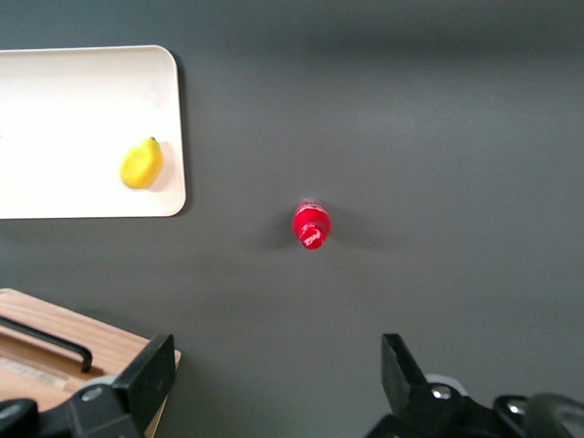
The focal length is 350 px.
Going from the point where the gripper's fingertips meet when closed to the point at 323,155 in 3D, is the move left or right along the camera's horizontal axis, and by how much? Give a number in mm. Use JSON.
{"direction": "right", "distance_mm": 53}

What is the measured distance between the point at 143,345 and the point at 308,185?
0.393 metres

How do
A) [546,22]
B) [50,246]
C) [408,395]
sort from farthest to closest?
[50,246]
[546,22]
[408,395]

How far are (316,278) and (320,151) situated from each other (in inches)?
8.25

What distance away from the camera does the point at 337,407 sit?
62.8 cm

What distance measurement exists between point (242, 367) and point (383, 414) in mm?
268

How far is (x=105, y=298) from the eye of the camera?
611 mm

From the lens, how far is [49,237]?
597 millimetres

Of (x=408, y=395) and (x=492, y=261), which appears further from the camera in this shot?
(x=492, y=261)

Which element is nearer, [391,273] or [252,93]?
[252,93]

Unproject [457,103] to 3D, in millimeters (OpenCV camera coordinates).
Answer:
(250, -179, 540)

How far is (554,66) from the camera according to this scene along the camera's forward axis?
52.7 centimetres

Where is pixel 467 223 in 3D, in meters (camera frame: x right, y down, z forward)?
(0.278, 0.006, 0.568)

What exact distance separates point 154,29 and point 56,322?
0.500 metres

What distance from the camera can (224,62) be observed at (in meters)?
0.543

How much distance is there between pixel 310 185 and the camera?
0.568 m

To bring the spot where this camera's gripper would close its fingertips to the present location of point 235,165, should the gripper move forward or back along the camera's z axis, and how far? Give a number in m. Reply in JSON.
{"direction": "forward", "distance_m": 0.412}

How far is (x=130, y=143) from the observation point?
0.566 metres

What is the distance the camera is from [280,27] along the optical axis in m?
0.533

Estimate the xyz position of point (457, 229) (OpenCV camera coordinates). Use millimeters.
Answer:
(263, 16, 570)

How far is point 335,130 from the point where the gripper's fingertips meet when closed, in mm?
448

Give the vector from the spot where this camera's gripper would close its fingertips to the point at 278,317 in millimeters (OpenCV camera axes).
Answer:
(-20, 115, 450)

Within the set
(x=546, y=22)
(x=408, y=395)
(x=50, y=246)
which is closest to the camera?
(x=408, y=395)

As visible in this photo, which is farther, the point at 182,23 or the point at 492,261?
the point at 492,261

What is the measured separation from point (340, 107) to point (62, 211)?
1.617 feet

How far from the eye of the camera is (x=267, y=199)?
574mm

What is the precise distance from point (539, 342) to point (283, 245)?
0.469 metres
